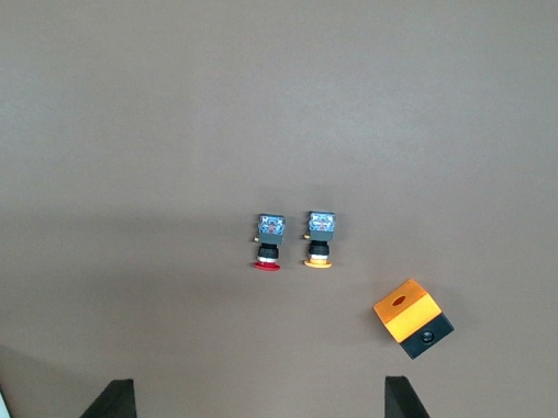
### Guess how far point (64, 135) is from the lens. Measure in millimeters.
594 mm

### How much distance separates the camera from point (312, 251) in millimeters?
589 mm

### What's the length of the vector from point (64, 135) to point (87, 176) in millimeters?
62 mm

